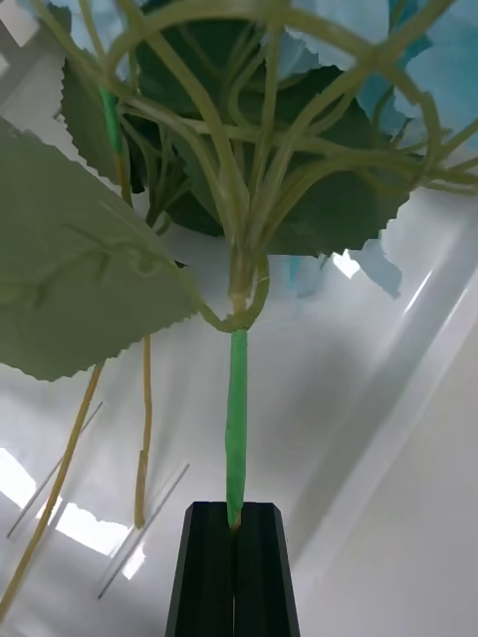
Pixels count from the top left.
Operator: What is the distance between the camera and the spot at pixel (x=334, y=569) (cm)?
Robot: Approximately 19.1 cm.
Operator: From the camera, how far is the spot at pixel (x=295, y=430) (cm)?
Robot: Close to 19.3 cm.
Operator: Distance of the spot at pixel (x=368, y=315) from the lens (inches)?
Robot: It's roughly 7.9 in from the lens.
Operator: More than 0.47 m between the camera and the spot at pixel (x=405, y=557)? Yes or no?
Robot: no
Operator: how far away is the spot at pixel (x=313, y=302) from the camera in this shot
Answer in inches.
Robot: Roughly 7.9 in from the viewpoint.
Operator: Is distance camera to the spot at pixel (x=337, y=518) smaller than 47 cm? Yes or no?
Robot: yes
